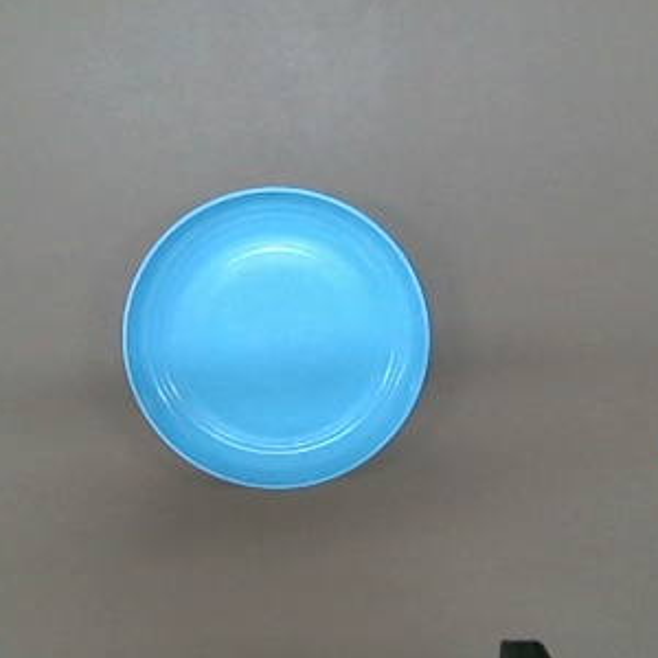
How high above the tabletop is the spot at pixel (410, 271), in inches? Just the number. 1.0
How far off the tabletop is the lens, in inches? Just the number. 22.2
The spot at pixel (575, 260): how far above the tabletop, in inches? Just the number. 0.0
